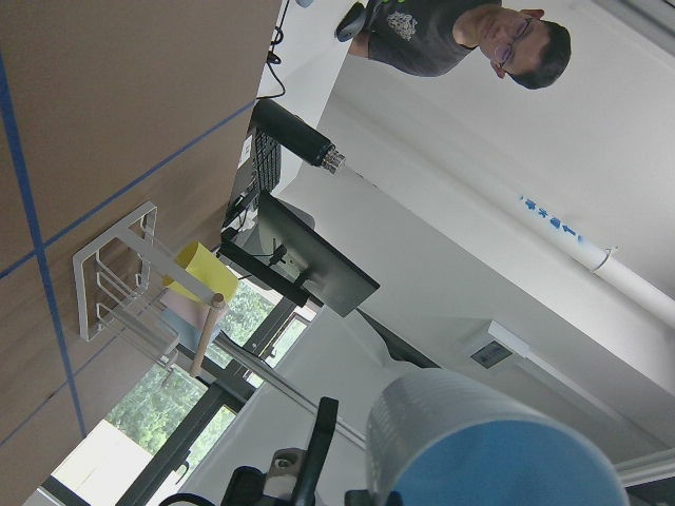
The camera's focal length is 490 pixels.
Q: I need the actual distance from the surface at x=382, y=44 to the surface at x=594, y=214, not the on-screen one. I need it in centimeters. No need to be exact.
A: 176 centimeters.
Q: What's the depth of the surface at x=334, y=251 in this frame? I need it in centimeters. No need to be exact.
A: 101 centimeters.
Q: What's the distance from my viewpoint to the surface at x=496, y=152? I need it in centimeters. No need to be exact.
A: 276 centimeters.
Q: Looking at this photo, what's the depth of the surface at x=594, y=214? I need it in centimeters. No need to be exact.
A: 271 centimeters.
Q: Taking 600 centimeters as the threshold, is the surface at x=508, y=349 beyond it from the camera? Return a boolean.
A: False
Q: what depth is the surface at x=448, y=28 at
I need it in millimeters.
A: 1488 millimeters.
